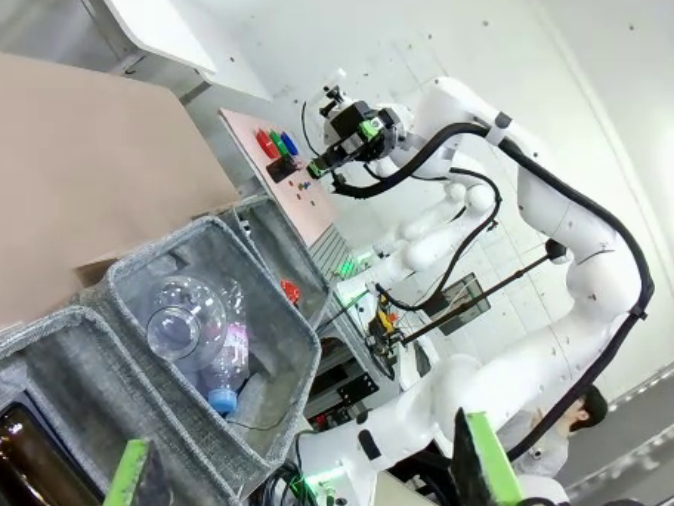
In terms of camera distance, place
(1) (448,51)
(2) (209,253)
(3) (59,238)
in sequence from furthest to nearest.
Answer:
(1) (448,51), (2) (209,253), (3) (59,238)

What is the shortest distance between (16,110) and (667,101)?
290.5 cm

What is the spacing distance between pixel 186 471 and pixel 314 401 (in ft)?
5.833

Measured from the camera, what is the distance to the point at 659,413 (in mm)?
3230

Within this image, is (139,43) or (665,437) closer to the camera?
(139,43)

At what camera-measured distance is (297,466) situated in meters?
0.925

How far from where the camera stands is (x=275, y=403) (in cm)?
59.1

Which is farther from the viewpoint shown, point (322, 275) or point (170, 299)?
point (322, 275)

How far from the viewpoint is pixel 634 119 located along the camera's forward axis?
2787 mm

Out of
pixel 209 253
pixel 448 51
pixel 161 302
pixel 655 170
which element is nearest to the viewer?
pixel 161 302

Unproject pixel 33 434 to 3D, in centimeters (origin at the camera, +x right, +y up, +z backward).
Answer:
(-18.4, -10.9, -27.6)

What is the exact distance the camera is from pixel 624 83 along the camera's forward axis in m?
2.686

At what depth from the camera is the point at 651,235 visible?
10.562 feet

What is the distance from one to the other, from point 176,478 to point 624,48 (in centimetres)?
299.7

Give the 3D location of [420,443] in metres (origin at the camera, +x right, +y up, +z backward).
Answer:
(0.155, -0.337, -0.914)

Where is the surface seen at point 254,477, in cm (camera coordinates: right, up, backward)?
(-6.6, -18.6, -41.6)

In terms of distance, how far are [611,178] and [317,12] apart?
2.195m

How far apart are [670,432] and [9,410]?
3.890 m

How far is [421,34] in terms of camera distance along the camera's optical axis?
325.4cm

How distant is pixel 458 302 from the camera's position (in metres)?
2.854

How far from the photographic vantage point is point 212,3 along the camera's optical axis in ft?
10.152

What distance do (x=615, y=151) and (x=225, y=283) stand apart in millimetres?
3258

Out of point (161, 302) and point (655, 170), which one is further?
point (655, 170)
